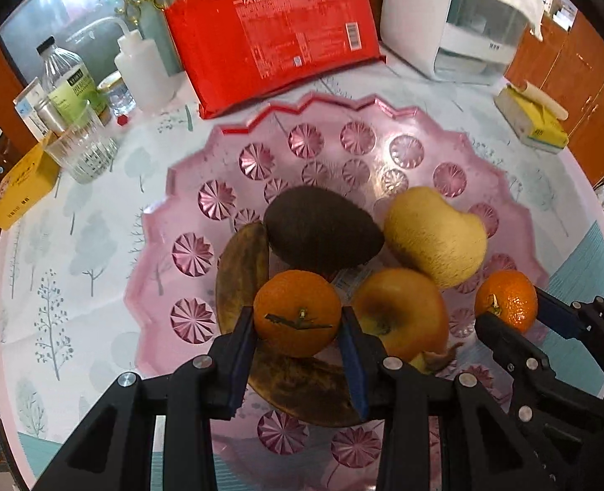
Given the spot at pixel (102,101) and the spot at pixel (382,398), return the one closer to the camera. Answer in a sentence.
In the depth comparison of the spot at pixel (102,101) and the spot at pixel (382,398), the closer one is the spot at pixel (382,398).
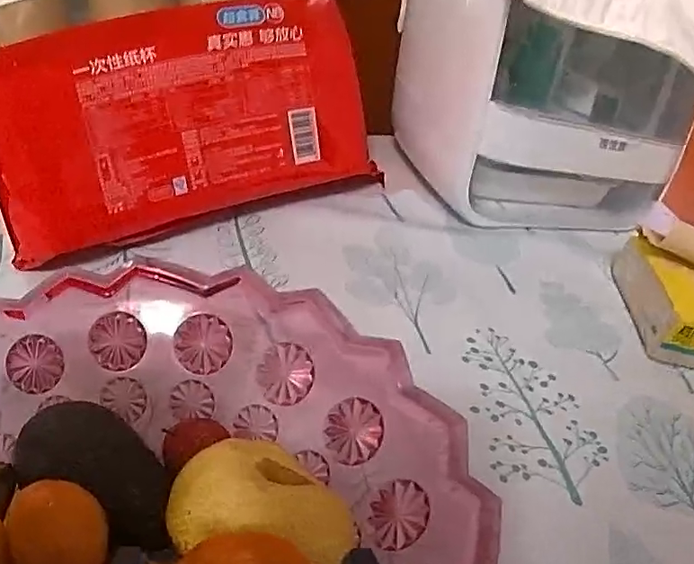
Given the spot at pixel (164,123) and the spot at pixel (619,487), return the one closer to the camera. Answer in a sentence.
In the depth comparison of the spot at pixel (164,123) and the spot at pixel (619,487), the closer one is the spot at pixel (619,487).
